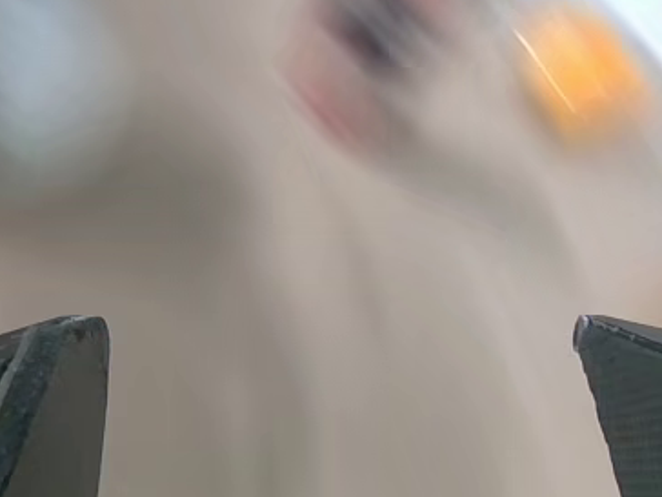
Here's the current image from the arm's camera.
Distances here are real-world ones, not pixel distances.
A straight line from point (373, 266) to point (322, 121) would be 11 cm long.
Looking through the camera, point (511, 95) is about 53 cm away.
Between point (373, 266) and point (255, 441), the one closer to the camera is point (255, 441).
